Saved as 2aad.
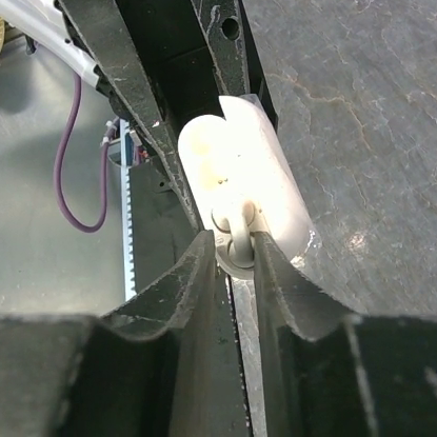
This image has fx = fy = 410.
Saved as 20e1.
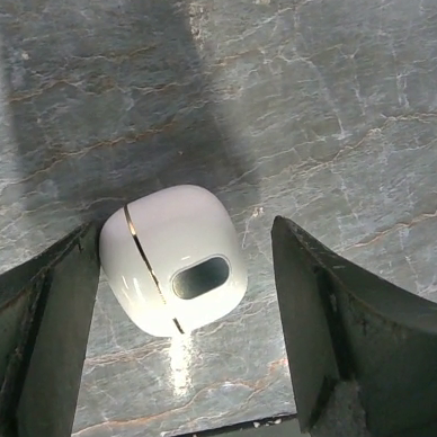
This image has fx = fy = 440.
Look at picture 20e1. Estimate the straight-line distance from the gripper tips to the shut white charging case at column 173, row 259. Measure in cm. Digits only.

2.1

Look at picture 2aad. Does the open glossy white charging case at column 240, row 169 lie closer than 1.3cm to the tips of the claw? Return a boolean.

false

